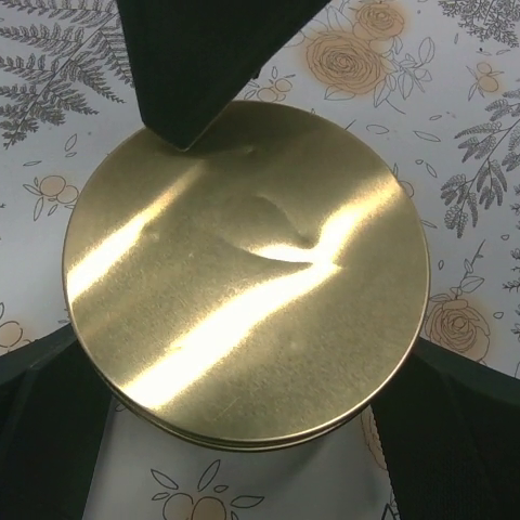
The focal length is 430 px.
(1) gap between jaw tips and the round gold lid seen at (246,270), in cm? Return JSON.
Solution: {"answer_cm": 6.0}
